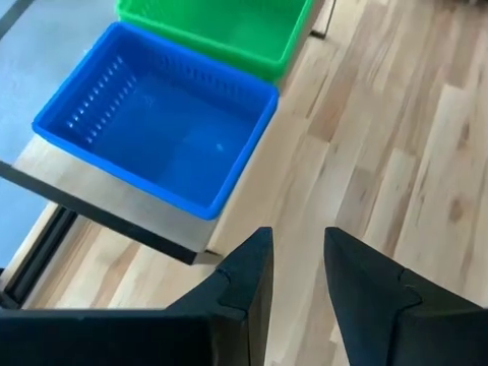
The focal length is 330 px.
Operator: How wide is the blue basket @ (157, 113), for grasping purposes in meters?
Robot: ~0.114 m
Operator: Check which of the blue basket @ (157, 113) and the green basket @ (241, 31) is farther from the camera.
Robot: the green basket
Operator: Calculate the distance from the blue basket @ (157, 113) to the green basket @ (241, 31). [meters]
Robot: ~0.136 m
